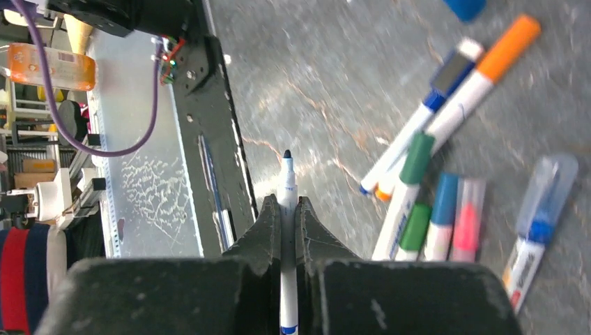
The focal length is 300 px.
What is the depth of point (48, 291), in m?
0.821
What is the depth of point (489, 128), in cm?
16.4
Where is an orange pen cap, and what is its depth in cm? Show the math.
Location: (520, 35)
Endpoints: (499, 38), (519, 56)
Apparent size = sqrt((519 - 499)^2 + (56 - 38)^2) = 27 px
True size ≈ 1.3 cm
Depth = focal length * true size / apparent size = 300 * 1.3 / 27 = 14.4 cm
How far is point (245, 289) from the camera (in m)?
0.040
